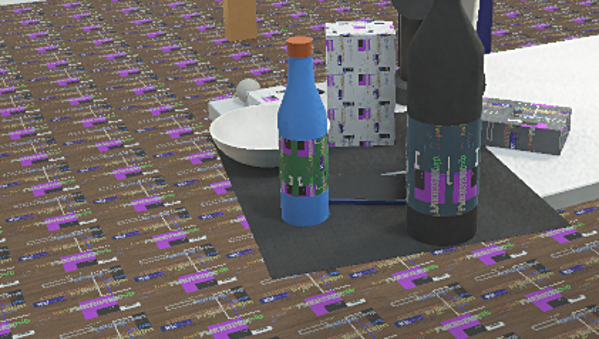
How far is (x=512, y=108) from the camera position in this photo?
4.516ft

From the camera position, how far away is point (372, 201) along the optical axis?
119.3cm

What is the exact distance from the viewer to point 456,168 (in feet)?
3.448

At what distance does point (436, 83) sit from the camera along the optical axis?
1009 mm

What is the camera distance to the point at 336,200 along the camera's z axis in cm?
119.9

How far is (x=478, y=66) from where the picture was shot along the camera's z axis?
1013mm

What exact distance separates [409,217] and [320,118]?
15.9cm

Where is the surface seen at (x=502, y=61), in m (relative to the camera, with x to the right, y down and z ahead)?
(0.384, -0.203, 1.709)

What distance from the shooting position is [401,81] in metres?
1.521

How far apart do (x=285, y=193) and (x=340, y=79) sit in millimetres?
251

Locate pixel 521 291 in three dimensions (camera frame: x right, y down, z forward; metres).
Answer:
(0.612, 0.338, 2.519)

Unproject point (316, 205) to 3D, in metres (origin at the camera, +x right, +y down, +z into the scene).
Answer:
(0.021, 0.045, 1.146)

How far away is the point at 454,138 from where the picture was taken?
3.394 feet

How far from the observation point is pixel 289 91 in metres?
1.098

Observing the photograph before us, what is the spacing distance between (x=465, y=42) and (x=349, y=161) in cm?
36.5
